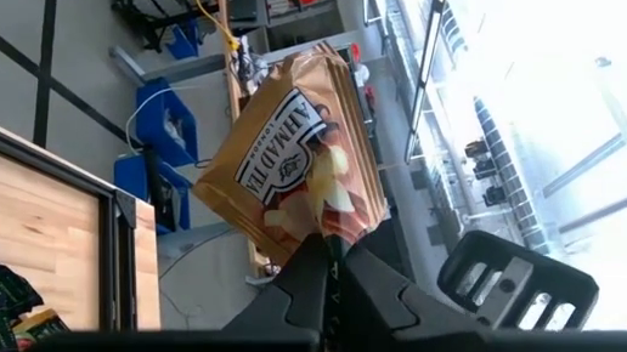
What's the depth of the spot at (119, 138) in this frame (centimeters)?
roughly 238.1 centimeters
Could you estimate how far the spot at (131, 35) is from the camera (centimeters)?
roughly 283.1 centimeters
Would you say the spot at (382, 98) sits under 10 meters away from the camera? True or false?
true
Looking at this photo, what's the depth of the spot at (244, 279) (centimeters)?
roughly 416.4 centimeters
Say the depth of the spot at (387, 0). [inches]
roughly 210.7 inches
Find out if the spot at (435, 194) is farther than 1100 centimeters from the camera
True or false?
false
